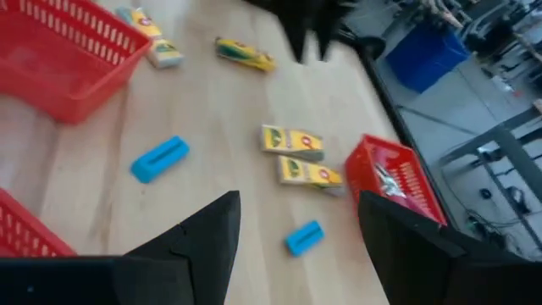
Question: How far away from the viewer does pixel (92, 97) sit in metres?
Answer: About 0.233 m

Question: Is pixel (524, 63) less than 7 m out from the lens?
Answer: Yes

Question: Please determine how far apart pixel (92, 97) and pixel (280, 47) are. (in metres)
Answer: About 0.368 m

